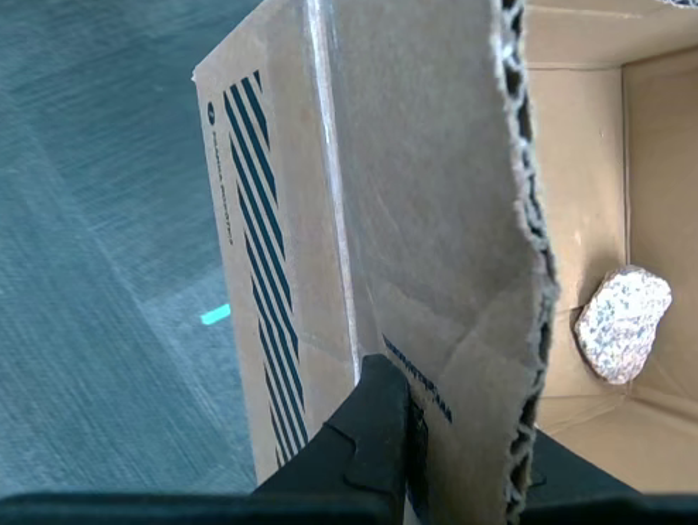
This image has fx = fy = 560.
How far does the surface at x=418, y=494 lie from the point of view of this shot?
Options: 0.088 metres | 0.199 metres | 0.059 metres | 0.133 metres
0.088 metres
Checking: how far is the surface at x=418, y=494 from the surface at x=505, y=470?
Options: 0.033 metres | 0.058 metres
0.033 metres
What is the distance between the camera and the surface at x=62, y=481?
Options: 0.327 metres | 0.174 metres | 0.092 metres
0.327 metres
